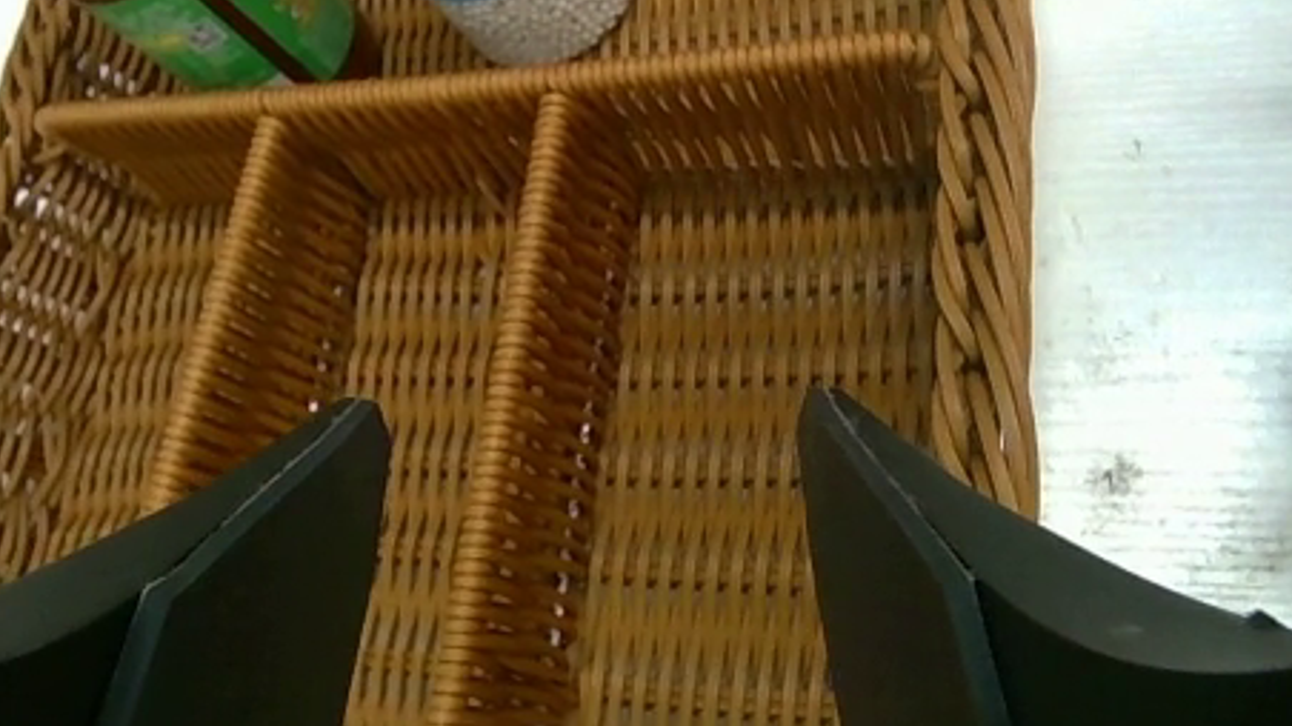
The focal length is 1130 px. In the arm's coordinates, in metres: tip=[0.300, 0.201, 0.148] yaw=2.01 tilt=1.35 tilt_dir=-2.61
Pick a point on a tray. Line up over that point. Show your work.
Tray: pixel (587, 275)
Going straight down, the gripper lands at: (815, 580)
Offset right in the image ≈ -0.042 m
Offset up in the image ≈ 0.070 m
Image right, in the arm's axes = (cos(yaw), sin(yaw)) = (cos(2.01), sin(2.01)) = (-0.425, 0.905)
Image up, in the arm's axes = (-sin(yaw), cos(yaw)) = (-0.905, -0.425)
Move = offset right * image right + offset up * image up = -0.042 * (-0.425, 0.905) + 0.070 * (-0.905, -0.425) = (-0.045, -0.068) m
New position = tip + move = (0.300, 0.201) + (-0.045, -0.068) = (0.255, 0.133) m
Length of the move = sqrt((-0.045)^2 + (-0.068)^2) = 0.082 m
Lined up before moving (within 0.02 m)? 0.082 >= 0.02, so no
